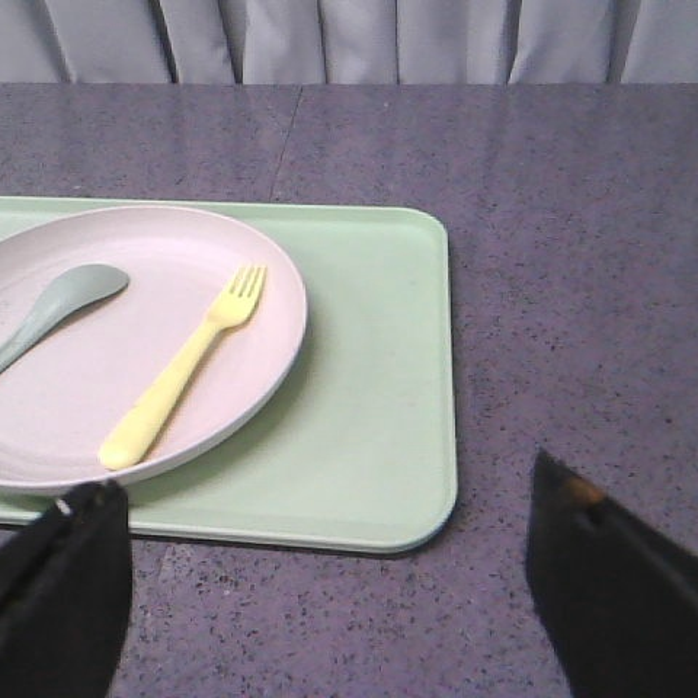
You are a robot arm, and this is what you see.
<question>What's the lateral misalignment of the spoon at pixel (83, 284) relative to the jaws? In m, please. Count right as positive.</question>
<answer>-0.143</answer>
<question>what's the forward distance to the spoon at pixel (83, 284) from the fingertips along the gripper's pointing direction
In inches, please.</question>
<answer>12.6</answer>
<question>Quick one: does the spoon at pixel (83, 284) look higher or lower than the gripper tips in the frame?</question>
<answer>higher</answer>
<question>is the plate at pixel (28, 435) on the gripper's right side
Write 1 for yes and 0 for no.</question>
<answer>0</answer>
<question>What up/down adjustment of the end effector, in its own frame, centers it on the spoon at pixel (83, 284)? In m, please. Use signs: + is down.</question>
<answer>0.055</answer>
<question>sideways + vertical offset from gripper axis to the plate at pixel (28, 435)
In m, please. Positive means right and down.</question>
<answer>(-0.148, 0.107)</answer>
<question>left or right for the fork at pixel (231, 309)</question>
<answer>left</answer>
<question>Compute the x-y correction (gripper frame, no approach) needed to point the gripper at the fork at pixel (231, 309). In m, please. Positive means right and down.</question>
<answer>(-0.052, 0.066)</answer>
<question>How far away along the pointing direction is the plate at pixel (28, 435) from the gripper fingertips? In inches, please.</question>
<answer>8.9</answer>
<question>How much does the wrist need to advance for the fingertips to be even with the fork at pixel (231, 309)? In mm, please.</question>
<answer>307</answer>
